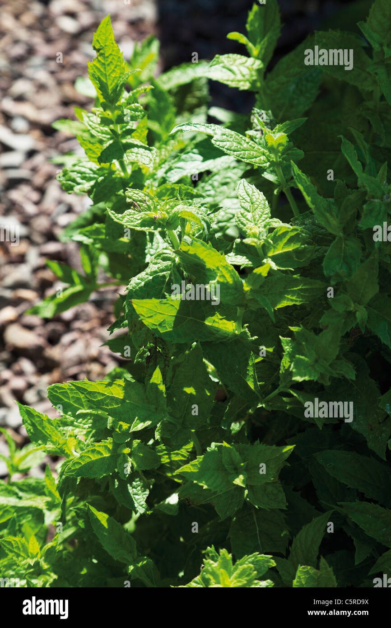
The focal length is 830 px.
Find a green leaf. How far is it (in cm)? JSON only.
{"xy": [183, 320], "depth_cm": 36.2}
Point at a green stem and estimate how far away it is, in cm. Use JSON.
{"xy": [285, 185], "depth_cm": 39.2}
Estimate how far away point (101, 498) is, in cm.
41.5
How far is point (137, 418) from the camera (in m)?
0.375
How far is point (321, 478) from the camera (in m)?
0.402
